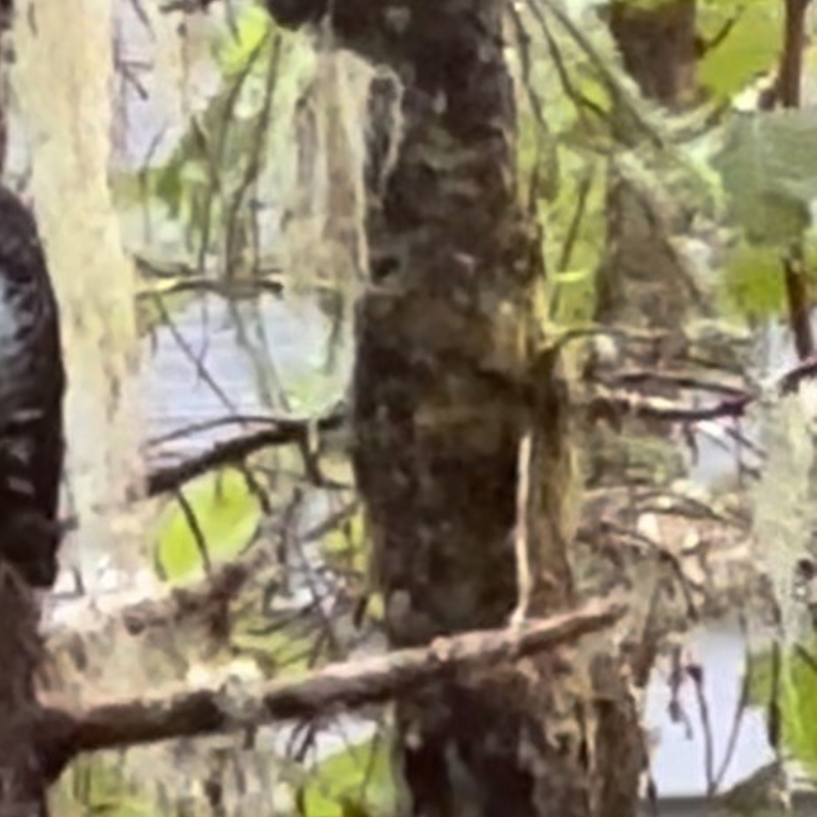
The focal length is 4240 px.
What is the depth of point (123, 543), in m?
1.615
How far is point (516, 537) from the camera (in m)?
1.651
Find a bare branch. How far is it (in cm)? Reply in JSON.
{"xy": [302, 693], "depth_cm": 129.9}
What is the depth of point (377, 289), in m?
1.670
